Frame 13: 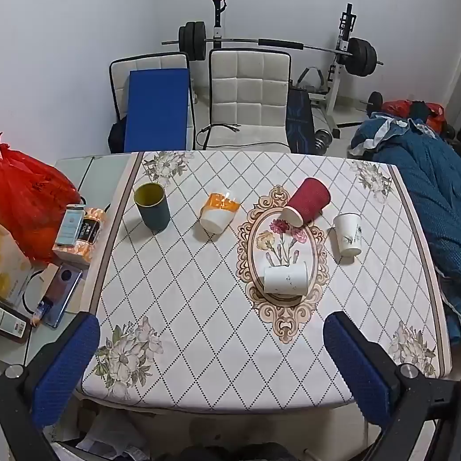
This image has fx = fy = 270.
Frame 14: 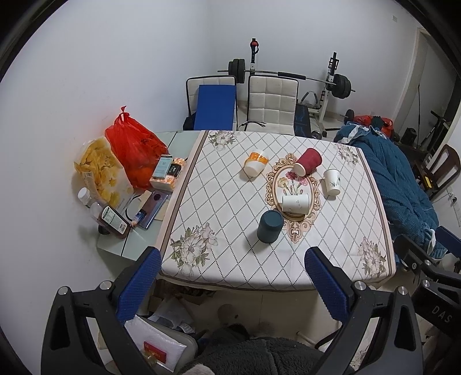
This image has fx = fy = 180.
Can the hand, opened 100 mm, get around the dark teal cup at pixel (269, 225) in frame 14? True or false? true
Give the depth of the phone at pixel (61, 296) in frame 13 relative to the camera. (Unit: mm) 549 mm
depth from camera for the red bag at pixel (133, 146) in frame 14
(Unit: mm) 575 mm
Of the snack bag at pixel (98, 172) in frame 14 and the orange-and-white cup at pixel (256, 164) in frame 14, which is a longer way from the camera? the orange-and-white cup
